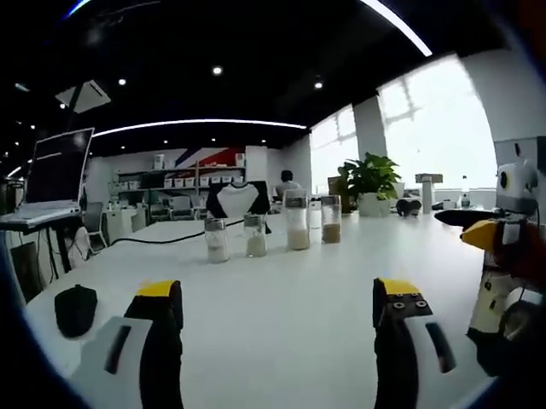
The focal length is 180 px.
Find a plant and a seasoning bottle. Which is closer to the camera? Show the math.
Plant: at (372, 175), depth ≈ 89.7 cm
Seasoning bottle: at (215, 226), depth ≈ 33.2 cm
Comparison: 33.2 < 89.7
Closer to the camera: seasoning bottle
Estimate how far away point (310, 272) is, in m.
0.284
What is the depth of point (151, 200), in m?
2.949
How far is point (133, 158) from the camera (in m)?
4.018
